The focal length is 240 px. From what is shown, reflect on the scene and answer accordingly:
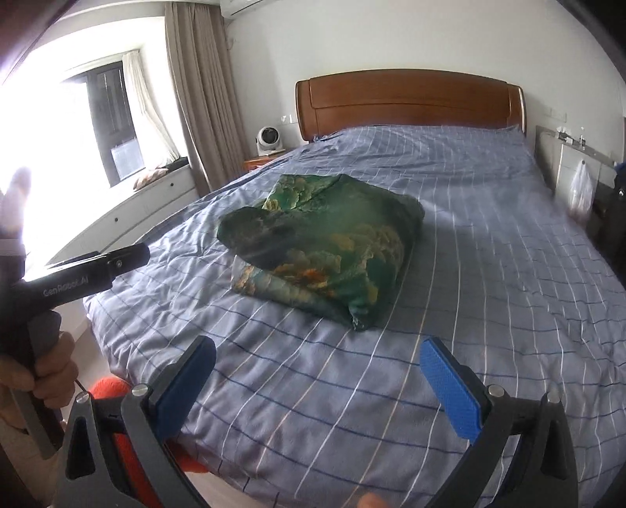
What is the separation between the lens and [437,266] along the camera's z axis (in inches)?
14.66

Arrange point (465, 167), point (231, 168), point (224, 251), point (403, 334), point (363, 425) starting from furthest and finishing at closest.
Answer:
point (231, 168), point (465, 167), point (224, 251), point (403, 334), point (363, 425)

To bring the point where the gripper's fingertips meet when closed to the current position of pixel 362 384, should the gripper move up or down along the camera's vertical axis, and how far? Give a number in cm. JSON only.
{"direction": "down", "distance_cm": 8.8}

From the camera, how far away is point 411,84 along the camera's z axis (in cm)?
127.7

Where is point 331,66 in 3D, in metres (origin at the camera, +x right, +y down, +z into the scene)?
(0.145, -1.717, 1.492)

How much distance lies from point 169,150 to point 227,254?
7.492 ft

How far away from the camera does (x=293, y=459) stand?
0.177m

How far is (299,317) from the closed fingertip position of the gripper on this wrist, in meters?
0.206

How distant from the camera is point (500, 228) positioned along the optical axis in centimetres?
44.9

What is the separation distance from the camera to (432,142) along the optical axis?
1.194 metres

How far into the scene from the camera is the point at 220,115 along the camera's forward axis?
1927 mm

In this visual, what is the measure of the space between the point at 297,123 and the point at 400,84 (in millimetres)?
998

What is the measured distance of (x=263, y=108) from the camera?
77.42 inches

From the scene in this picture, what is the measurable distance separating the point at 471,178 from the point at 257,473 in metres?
1.048

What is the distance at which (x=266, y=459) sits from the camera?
0.178 m

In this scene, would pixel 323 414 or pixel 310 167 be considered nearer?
pixel 323 414

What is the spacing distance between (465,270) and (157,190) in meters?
2.161

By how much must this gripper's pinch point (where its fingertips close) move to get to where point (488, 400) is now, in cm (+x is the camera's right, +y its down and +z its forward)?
(5.8, 0.7, -7.2)

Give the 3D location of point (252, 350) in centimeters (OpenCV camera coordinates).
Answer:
(-8.1, 10.4, 29.8)

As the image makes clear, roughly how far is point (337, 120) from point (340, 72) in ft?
1.475

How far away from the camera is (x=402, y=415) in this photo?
20.2 cm

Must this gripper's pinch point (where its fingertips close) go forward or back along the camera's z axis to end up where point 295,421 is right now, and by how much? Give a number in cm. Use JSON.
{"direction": "forward", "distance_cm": 8.4}

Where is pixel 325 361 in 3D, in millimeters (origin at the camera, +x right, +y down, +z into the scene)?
(13, 107, 273)

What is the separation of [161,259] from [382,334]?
21.69 inches

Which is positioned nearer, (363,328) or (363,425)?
(363,425)

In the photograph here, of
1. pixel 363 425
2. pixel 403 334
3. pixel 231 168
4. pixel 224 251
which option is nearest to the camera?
pixel 363 425

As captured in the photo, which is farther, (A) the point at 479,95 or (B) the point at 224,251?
(A) the point at 479,95
